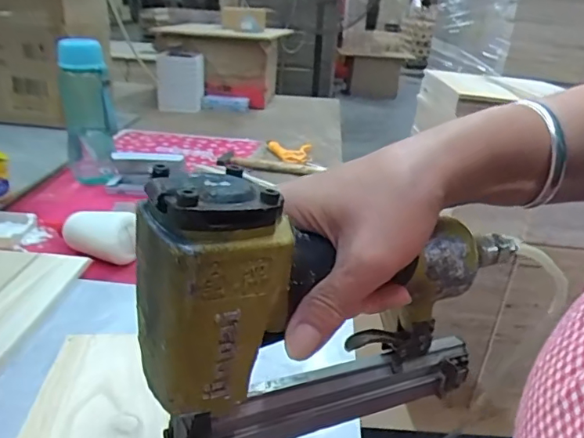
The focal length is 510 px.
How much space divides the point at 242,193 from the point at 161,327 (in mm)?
65

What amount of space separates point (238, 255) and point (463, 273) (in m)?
0.150

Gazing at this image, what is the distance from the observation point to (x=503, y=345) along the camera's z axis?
2.479ft

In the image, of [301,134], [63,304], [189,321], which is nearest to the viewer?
[189,321]

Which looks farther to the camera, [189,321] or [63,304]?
[63,304]

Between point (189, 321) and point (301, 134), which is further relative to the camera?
point (301, 134)

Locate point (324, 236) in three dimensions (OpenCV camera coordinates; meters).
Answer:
(0.016, 0.009, 0.251)

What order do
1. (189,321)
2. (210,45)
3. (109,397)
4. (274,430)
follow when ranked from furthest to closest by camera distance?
1. (210,45)
2. (109,397)
3. (274,430)
4. (189,321)

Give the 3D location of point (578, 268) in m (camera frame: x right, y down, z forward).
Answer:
(0.393, 0.068, 0.695)

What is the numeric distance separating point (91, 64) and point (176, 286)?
2.331 ft

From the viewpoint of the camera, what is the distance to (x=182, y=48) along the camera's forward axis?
1395 millimetres

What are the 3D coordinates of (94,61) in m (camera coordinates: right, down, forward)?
(-0.311, -0.248, 0.796)

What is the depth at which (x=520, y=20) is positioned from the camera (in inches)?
68.90

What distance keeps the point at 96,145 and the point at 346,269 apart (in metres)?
0.777

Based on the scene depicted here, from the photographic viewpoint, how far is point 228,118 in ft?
4.511

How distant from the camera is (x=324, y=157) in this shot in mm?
1087

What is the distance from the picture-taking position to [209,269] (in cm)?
19.8

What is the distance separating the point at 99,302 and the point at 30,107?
0.776 meters

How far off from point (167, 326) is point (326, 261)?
8.3 centimetres

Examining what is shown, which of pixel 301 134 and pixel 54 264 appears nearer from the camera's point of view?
pixel 54 264

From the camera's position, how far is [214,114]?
4.666 feet

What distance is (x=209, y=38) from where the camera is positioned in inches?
55.67

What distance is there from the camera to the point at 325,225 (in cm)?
24.8
